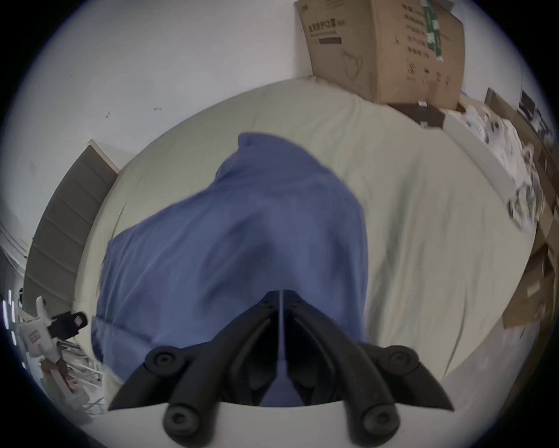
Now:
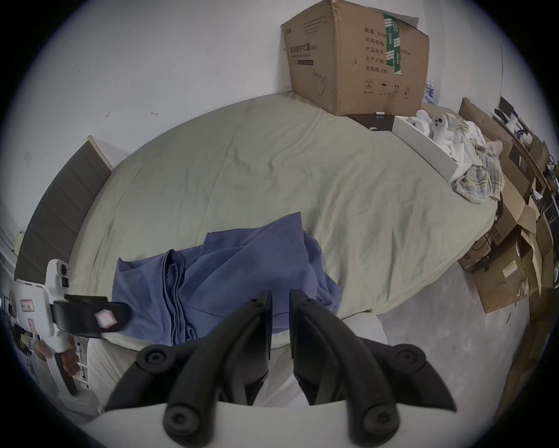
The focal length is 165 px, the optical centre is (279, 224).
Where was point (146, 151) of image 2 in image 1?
[150, 152]
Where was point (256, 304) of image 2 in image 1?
on the gripper
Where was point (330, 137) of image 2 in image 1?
[381, 135]
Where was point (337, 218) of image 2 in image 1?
[412, 275]
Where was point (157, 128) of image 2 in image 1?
[163, 125]
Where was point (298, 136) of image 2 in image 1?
[339, 131]
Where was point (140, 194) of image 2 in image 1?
[140, 210]
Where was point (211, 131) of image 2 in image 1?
[221, 126]
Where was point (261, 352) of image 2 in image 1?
on the gripper
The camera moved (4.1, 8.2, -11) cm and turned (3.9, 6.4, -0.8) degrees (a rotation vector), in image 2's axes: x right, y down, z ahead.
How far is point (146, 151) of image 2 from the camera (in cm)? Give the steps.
In image 1: (150, 152)
Lens distortion: too large to triangulate
Depth ≈ 71.2 cm
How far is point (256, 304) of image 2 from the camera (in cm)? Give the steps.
In image 1: it moves with the camera, so can't triangulate
Depth ≈ 8.6 cm
